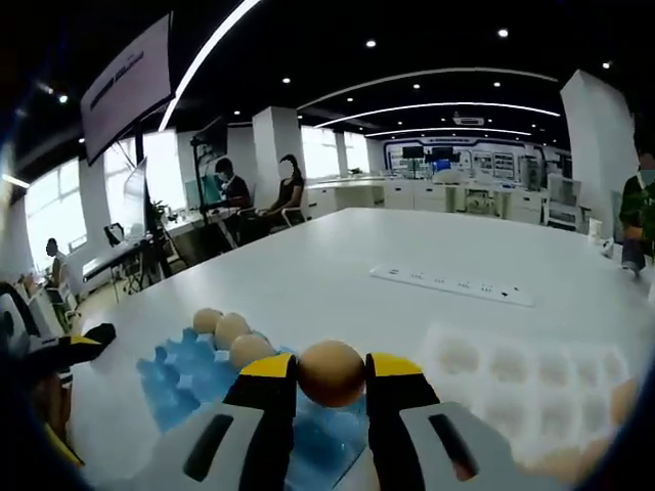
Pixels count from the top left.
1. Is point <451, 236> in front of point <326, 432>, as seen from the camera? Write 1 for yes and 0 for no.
0
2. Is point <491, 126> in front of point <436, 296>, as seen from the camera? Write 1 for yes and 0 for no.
0
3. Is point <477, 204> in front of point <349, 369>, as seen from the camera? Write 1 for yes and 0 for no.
0
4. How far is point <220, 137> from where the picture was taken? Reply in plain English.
53.4 inches.
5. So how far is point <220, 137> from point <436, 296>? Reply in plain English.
Roughly 69.7 inches in a straight line.
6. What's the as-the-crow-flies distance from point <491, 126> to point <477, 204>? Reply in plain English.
My estimate is 110.1 inches.
